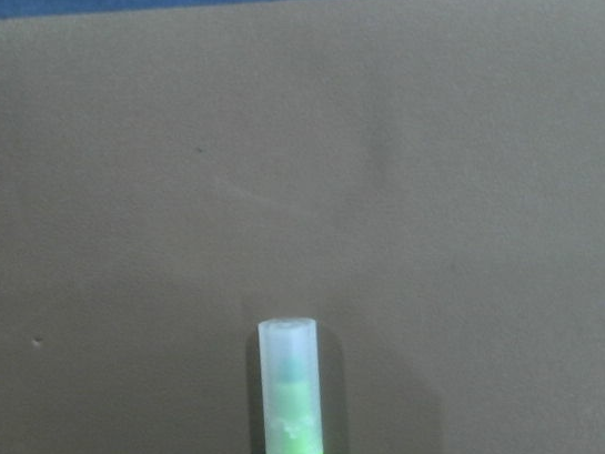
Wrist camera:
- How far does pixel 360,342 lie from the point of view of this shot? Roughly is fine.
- approx. 0.15 meters
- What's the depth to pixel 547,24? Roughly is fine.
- approx. 0.14 meters
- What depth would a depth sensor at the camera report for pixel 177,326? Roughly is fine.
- approx. 0.15 meters
